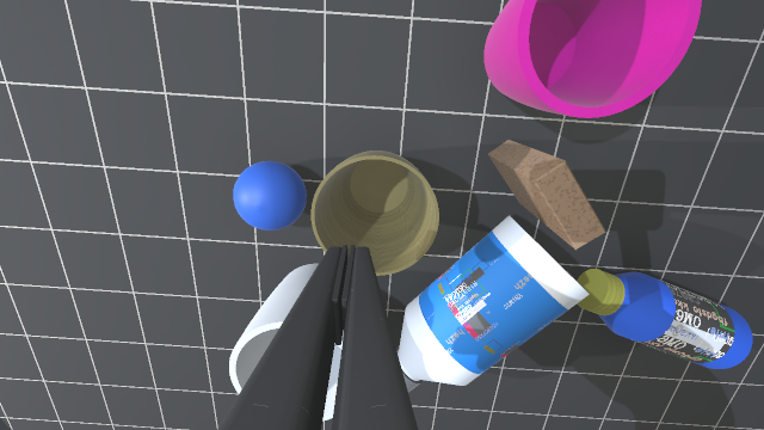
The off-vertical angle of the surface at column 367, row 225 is 13 deg.
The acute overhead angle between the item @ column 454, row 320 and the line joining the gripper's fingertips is 48 deg.
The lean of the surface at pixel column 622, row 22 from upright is 5 deg.
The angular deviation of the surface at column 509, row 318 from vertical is 81 deg.
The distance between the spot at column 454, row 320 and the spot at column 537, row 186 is 9.7 cm.
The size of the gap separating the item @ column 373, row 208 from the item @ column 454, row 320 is 4.3 cm.
